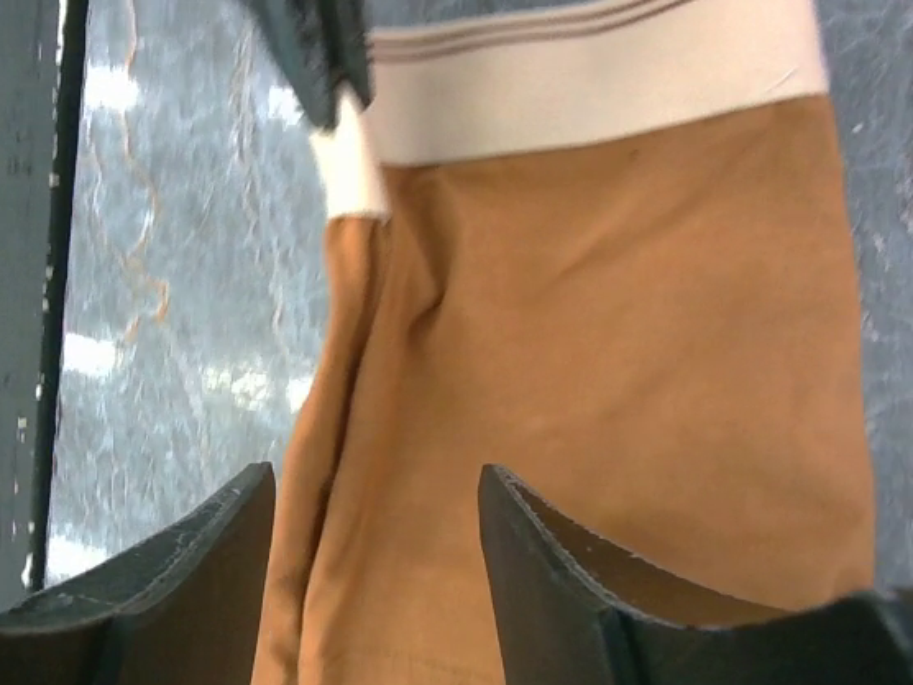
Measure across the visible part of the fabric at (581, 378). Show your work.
True size ~ 13.7 cm
Opposite edges: (316, 378), (859, 378)
Size in pixels = 859 - 316 = 543 px
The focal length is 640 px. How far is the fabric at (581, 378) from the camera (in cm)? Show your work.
Depth = focal length * true size / size in pixels = 640 * 13.7 / 543 = 16.1 cm
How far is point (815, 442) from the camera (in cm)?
16.2
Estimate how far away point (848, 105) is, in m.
0.16
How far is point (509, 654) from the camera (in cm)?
11.9
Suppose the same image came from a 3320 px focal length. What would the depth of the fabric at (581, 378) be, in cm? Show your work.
Depth = focal length * true size / size in pixels = 3320 * 13.7 / 543 = 83.8 cm
